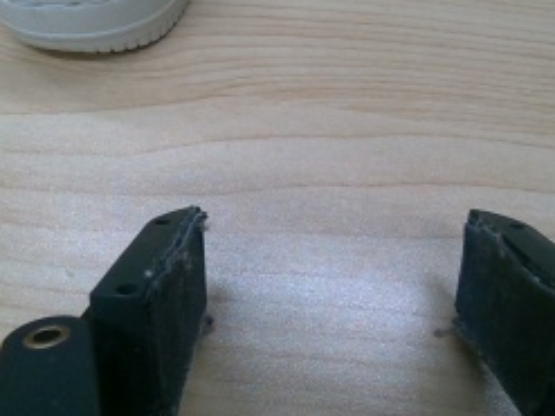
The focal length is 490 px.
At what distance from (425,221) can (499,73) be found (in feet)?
0.19

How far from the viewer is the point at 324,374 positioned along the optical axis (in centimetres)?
10.0

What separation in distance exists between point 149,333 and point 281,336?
0.04 m

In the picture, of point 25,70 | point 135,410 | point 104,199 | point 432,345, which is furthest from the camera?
point 25,70

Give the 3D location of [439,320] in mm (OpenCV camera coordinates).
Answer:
(36, 25, 105)

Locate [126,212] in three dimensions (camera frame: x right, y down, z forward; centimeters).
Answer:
(-3.7, 0.1, 12.1)

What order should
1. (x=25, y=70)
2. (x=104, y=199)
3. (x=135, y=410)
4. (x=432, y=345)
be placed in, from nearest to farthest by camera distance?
1. (x=135, y=410)
2. (x=432, y=345)
3. (x=104, y=199)
4. (x=25, y=70)

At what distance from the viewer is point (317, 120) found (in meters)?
0.14

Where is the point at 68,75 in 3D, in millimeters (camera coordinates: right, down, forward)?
(-61, -39, 146)

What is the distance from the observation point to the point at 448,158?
0.13 m

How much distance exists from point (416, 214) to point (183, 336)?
0.07 metres

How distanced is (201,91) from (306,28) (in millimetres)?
41

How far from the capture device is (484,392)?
0.319ft

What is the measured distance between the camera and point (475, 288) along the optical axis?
0.09 metres

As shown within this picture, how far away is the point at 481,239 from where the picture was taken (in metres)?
0.08

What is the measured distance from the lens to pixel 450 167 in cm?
12.7

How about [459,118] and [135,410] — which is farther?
[459,118]

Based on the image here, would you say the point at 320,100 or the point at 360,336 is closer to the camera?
the point at 360,336

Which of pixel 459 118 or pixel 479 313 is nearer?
pixel 479 313

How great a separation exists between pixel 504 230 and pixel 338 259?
41 mm

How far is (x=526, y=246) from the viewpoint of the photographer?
0.07m

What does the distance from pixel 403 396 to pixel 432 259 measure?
3.3 cm

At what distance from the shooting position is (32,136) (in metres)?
0.13
